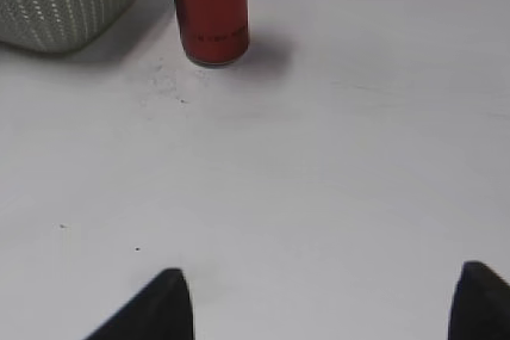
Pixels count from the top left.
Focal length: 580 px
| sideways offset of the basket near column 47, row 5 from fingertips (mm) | 186 to the left |
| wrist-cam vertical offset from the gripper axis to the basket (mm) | 22 up |
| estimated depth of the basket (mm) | 406 |
